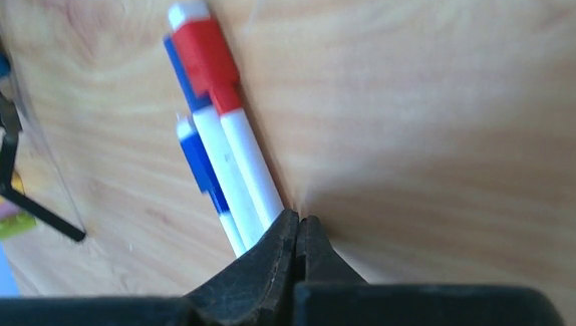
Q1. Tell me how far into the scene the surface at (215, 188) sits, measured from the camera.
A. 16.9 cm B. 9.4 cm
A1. A

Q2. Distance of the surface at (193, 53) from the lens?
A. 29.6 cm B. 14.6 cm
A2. B

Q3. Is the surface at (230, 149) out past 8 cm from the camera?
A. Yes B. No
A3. A

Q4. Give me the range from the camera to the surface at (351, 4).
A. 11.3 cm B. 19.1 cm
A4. A

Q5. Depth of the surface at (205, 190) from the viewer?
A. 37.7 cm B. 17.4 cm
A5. B

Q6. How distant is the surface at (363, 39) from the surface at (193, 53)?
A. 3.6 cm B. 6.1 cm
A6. B

